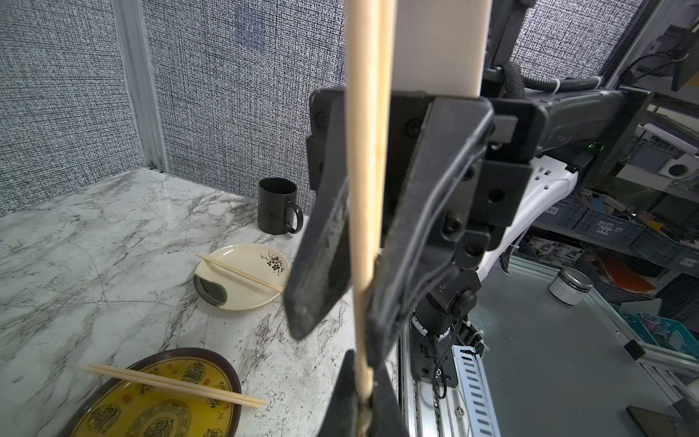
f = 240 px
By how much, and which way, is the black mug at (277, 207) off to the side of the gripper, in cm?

Roughly 16.4 cm to the left for the black mug at (277, 207).

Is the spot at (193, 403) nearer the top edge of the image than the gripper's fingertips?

No.

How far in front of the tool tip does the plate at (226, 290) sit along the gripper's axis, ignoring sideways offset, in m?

About 0.241 m, forward only.

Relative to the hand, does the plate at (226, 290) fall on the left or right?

Should be left.

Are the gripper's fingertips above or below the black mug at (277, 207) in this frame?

In the frame, the gripper's fingertips are below the black mug at (277, 207).

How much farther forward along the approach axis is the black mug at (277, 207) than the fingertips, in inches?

Close to 15.8 in.

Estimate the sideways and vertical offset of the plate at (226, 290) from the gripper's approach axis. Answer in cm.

To center the plate at (226, 290) on the tool axis, the gripper moves 21.0 cm to the left and 18.0 cm down.

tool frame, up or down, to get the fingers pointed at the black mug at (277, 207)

In the gripper's frame, pointing straight at the black mug at (277, 207) requires the gripper to move down.

